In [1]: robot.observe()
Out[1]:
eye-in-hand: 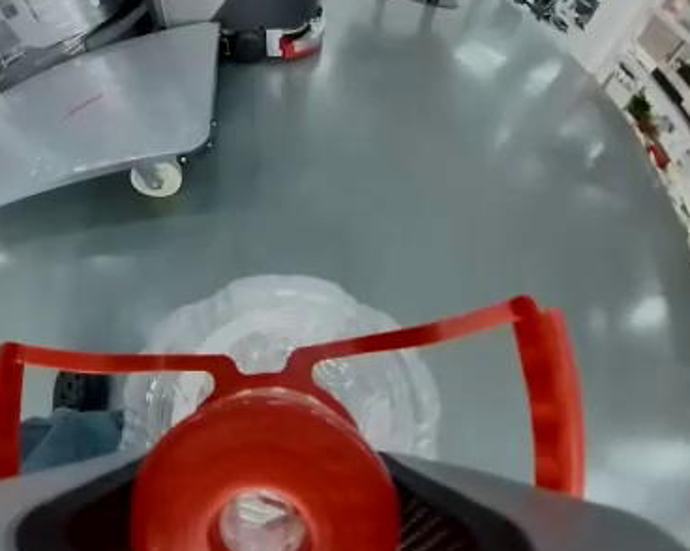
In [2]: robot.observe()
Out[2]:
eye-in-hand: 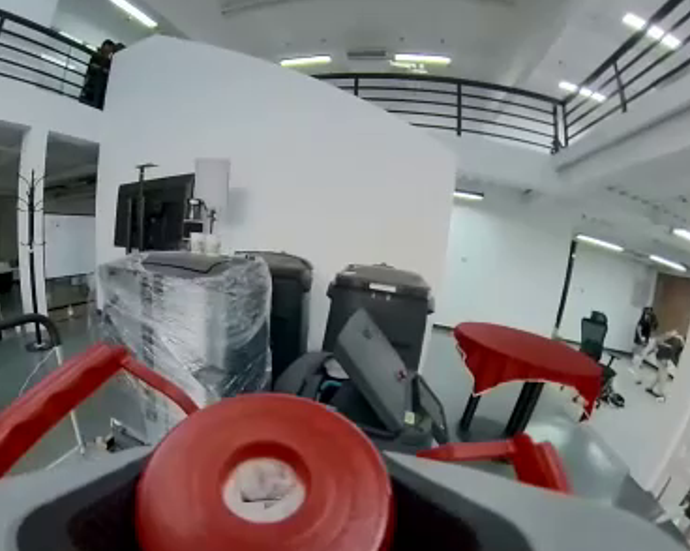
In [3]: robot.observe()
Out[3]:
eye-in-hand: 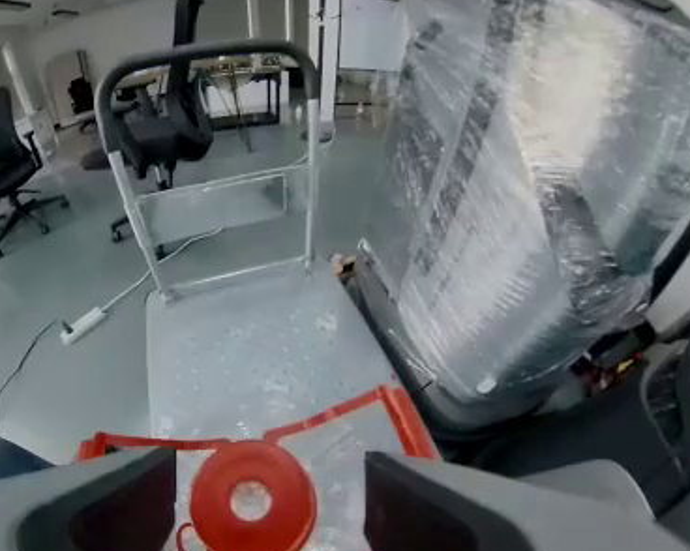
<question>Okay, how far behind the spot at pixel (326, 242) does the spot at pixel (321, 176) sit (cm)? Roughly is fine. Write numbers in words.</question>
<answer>Fifty-six centimetres.</answer>
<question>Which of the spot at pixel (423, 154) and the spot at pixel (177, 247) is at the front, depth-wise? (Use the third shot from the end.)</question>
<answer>The spot at pixel (177, 247).</answer>
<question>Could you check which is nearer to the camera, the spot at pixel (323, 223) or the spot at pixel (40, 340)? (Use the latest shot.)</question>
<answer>The spot at pixel (40, 340).</answer>
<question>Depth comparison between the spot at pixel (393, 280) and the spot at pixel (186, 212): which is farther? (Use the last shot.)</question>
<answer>The spot at pixel (393, 280).</answer>
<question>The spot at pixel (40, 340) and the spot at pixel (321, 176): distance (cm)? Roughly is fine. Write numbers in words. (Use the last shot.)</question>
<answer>One hundred ninety centimetres.</answer>
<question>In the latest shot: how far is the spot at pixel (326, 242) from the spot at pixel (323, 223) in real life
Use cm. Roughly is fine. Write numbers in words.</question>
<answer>Sixteen centimetres.</answer>
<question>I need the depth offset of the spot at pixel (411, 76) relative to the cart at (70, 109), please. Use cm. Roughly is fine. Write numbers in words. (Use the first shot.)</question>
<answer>Fifty-four centimetres.</answer>
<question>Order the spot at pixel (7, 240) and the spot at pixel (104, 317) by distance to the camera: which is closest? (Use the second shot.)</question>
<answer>The spot at pixel (104, 317).</answer>
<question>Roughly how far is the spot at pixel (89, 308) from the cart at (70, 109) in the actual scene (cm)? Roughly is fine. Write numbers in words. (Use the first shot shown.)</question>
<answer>Fifty-four centimetres.</answer>
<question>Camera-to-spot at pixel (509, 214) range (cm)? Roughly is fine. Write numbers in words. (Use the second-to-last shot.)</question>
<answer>Four hundred seventy-one centimetres.</answer>
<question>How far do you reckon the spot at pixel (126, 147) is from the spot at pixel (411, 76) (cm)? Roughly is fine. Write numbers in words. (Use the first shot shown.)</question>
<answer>One hundred one centimetres.</answer>
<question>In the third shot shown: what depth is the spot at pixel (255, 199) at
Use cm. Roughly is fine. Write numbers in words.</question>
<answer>Seventy-two centimetres.</answer>
